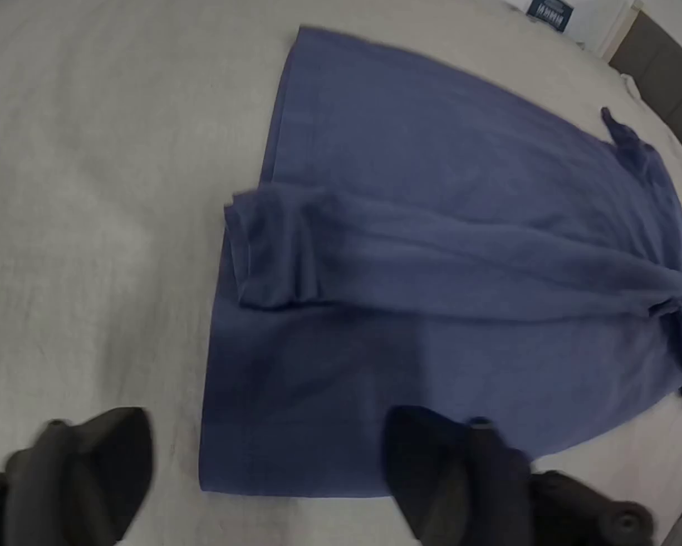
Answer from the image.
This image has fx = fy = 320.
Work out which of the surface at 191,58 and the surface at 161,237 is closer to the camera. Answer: the surface at 161,237
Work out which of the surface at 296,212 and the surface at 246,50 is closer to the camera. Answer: the surface at 296,212
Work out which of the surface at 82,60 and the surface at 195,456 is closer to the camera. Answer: the surface at 195,456
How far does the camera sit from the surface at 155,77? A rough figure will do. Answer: 17 cm
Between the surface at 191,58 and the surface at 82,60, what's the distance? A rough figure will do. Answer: 11 cm
